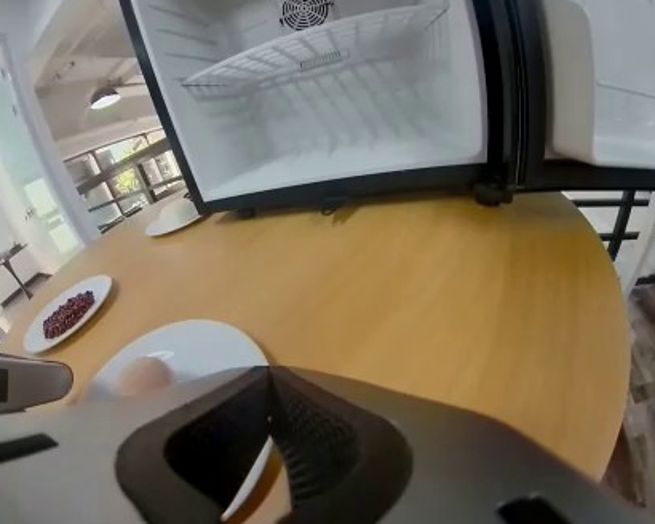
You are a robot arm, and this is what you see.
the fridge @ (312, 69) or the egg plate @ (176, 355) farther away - The fridge
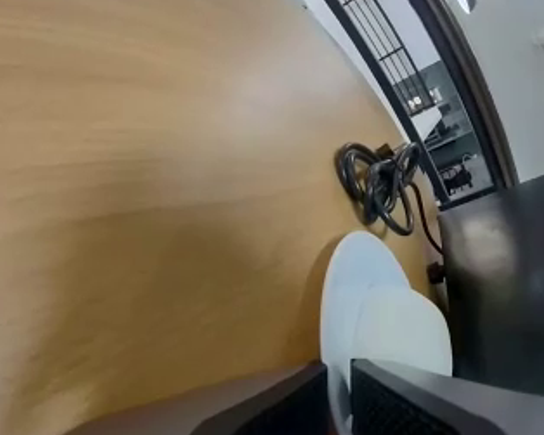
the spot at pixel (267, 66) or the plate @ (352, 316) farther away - The spot at pixel (267, 66)
